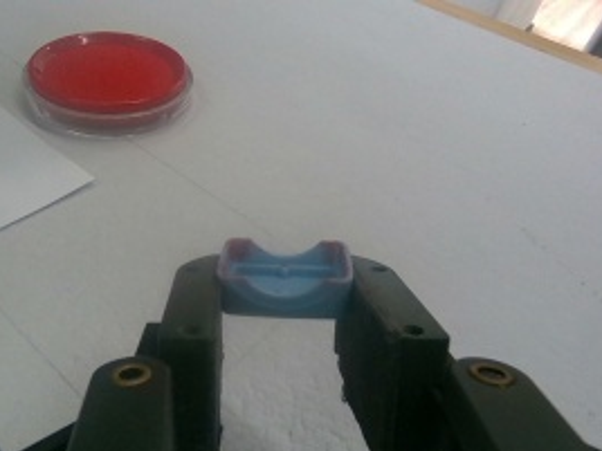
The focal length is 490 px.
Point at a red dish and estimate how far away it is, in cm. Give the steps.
Location: (108, 77)
Opposite edges: (25, 81), (192, 81)
Size in the image = 192 - 25 = 167 px
Physical size ≈ 7.6 cm
Distance = focal length · physical size / size in the image = 490 · 7.6 / 167 = 22.3 cm
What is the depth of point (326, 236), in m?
0.193
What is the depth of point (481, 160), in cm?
24.4
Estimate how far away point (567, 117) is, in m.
0.287
